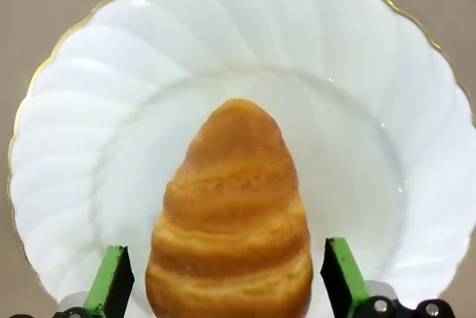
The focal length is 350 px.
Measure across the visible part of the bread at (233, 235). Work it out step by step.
Real size ≈ 5.7 cm
Edge pixels: (154, 229), (309, 241)
Size in the image = √((309 - 154)² + (241 - 229)²) = 155 px
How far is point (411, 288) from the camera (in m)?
0.15
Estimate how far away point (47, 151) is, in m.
0.14
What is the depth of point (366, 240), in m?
0.15
